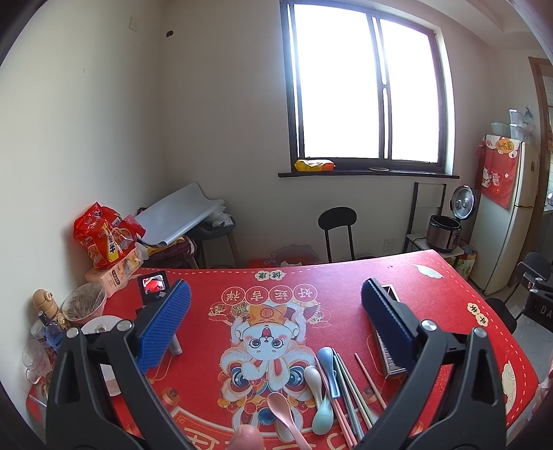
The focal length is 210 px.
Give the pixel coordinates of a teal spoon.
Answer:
[323,417]

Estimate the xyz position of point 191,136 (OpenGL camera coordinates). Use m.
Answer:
(-0.555, 0.567, -1.244)

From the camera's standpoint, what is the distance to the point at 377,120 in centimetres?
132.8

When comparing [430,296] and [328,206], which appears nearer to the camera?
[430,296]

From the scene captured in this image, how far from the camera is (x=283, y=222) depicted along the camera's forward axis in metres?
1.459

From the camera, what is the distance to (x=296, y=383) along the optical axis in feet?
1.147

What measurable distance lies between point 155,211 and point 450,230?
1.861 m

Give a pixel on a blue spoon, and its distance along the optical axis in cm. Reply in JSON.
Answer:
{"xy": [327, 368], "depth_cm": 35.9}

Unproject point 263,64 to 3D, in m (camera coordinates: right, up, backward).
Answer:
(-0.080, 1.012, -1.093)

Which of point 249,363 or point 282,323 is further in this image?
point 282,323

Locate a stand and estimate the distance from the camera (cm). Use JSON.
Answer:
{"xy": [152, 287], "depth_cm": 46.6}

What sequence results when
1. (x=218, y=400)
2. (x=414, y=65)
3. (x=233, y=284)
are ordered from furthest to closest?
(x=414, y=65) > (x=233, y=284) > (x=218, y=400)

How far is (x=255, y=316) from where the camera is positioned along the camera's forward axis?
0.545 metres

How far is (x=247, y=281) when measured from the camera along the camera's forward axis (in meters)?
0.687

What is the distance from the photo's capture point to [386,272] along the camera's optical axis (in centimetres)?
66.6

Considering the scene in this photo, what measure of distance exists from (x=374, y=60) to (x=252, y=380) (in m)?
1.887

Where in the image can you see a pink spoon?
(282, 414)

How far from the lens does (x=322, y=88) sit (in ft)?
4.067

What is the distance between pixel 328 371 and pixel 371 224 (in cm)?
132.4

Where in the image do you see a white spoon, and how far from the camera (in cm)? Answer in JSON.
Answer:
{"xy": [313, 381], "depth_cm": 33.7}

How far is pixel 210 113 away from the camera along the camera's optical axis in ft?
3.929

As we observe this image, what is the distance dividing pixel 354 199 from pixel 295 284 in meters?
0.962
